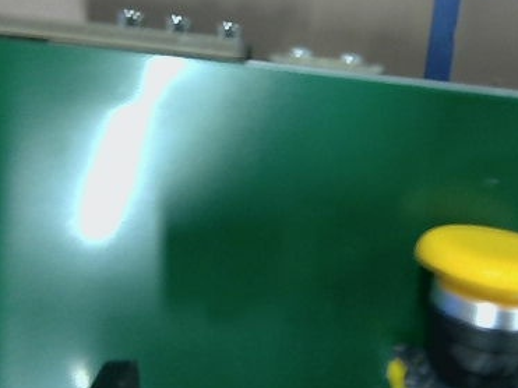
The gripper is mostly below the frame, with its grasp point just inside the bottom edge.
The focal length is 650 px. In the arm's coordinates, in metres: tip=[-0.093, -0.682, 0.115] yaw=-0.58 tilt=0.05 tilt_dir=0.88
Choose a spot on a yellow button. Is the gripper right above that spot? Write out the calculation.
Yellow button: at (479, 261)
Where the gripper would land: (334, 329)
Gap right in the picture ≈ 0.040 m
Gap up in the picture ≈ 0.023 m
Picture right, in the arm's axes = (cos(yaw), sin(yaw)) = (cos(-0.58), sin(-0.58)) = (0.836, -0.548)
Picture up, in the arm's axes = (-sin(yaw), cos(yaw)) = (0.548, 0.836)
Move = gap right * picture right + gap up * picture up = 0.040 * (0.836, -0.548) + 0.023 * (0.548, 0.836) = (0.046, -0.003) m
Target = tip + move = (-0.093, -0.682) + (0.046, -0.003) = (-0.047, -0.685) m
Length of the move = sqrt(0.046^2 + (-0.003)^2) = 0.046 m
Lined up (within 0.02 m)? 0.046 >= 0.02, so no
